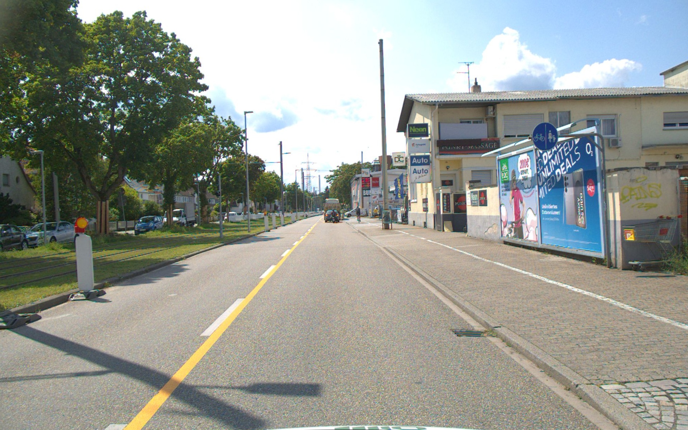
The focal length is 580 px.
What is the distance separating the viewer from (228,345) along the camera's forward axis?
6.68 m

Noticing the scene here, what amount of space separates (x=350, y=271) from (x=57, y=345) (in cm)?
817

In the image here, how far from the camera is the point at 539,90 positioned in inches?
1580

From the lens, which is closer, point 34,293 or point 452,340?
point 452,340

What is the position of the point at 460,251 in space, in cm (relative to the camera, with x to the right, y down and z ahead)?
(357, 121, 1853)

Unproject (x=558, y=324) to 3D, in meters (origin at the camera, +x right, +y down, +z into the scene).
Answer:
(2.64, 1.36, 7.32)

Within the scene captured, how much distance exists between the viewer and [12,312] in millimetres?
9334

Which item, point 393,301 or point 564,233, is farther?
point 564,233

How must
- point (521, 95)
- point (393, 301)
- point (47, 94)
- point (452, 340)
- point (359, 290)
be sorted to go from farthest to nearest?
point (521, 95)
point (47, 94)
point (359, 290)
point (393, 301)
point (452, 340)

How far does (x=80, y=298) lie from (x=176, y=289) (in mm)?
1807

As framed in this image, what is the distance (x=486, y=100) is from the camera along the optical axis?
33.7 metres

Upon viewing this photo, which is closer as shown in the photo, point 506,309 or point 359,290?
point 506,309

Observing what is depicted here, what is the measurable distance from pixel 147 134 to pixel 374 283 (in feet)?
93.9

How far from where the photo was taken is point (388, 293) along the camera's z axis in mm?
11007

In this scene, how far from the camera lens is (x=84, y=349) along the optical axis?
6.78 m

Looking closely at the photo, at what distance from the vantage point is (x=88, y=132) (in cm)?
3321

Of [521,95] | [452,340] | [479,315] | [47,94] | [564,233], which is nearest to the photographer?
[452,340]

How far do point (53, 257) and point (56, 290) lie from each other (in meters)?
13.1

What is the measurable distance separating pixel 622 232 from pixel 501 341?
22.5 feet

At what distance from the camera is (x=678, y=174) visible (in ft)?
40.7

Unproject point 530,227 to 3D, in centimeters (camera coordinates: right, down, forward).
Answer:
(551, 46, 1765)

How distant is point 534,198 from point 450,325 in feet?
33.8

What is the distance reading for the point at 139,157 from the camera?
36513 millimetres
